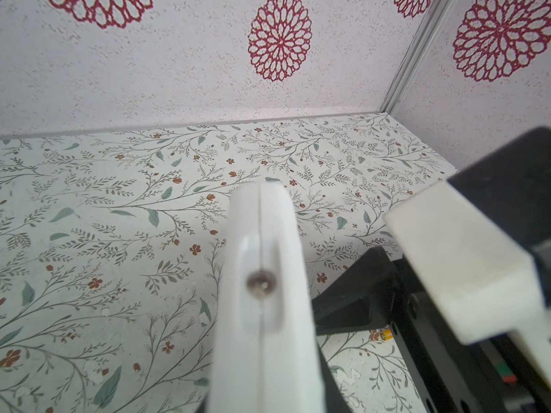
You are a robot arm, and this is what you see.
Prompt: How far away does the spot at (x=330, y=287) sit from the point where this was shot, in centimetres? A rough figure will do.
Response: 14 centimetres.

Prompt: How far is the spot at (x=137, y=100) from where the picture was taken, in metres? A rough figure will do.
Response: 0.52 metres.

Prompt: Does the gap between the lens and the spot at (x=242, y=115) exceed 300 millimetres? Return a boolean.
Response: True

